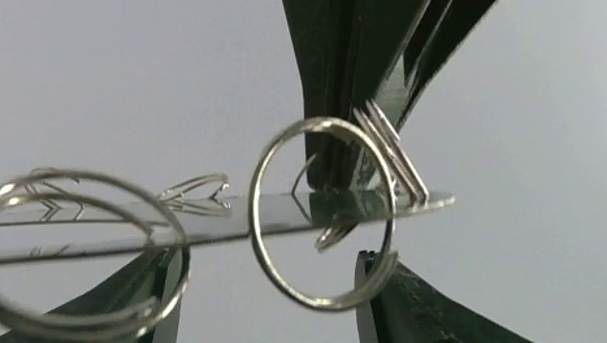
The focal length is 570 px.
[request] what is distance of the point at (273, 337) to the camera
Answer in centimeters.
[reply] 76.7
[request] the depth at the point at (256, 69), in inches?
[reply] 30.1
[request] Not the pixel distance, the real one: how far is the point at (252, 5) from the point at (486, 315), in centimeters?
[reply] 53.5
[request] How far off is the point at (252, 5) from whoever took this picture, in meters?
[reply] 0.765
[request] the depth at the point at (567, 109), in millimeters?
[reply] 830
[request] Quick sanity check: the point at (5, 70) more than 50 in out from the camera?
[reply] nope
